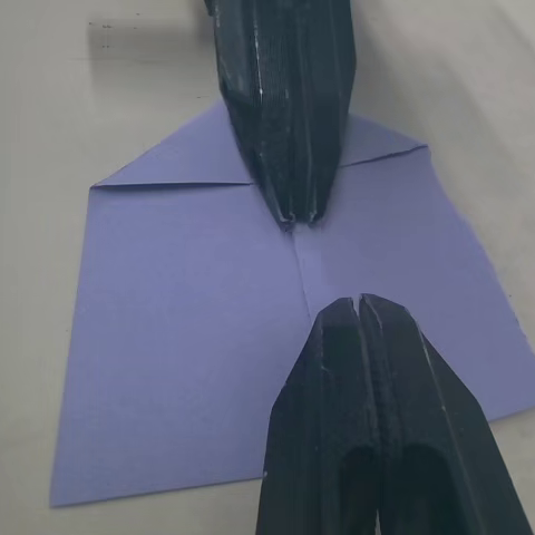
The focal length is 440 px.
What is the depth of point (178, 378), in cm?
9.1
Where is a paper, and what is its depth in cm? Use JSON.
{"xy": [198, 300], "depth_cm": 10.0}
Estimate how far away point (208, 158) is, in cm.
11.7
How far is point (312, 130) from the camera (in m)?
0.11
